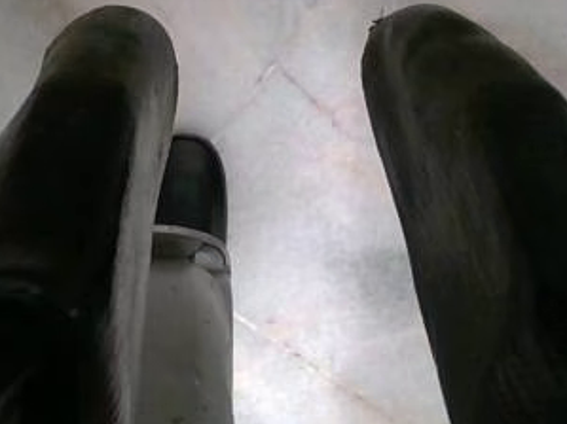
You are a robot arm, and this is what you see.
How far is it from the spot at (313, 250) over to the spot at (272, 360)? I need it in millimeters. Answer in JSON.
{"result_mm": 103}
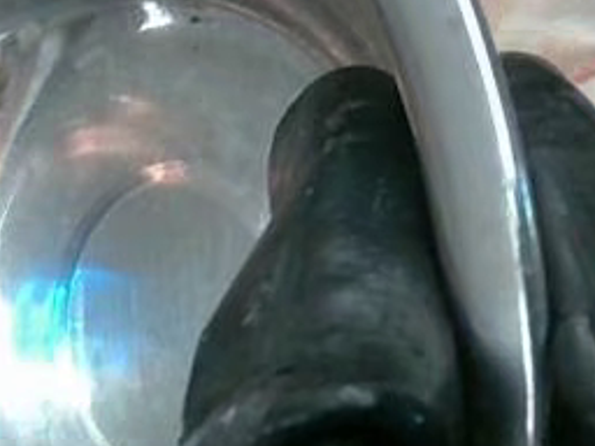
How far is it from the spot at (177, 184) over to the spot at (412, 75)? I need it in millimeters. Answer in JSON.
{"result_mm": 74}
